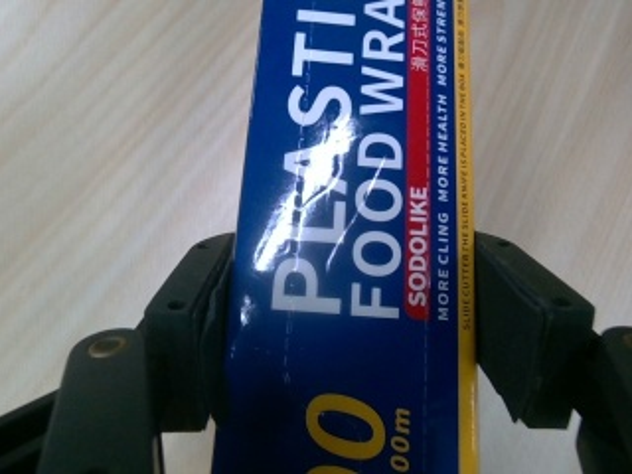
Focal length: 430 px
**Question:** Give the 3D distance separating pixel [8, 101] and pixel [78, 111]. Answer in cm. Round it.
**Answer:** My estimate is 2 cm.

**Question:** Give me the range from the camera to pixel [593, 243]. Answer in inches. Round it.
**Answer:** About 6 in from the camera.

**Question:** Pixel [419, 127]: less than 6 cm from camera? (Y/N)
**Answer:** N

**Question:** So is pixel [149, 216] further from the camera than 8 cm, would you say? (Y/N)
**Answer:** Y

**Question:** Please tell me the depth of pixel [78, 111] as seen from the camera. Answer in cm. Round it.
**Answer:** It's about 14 cm away.

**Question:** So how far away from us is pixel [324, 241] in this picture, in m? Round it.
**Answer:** Pixel [324, 241] sits about 0.08 m away.

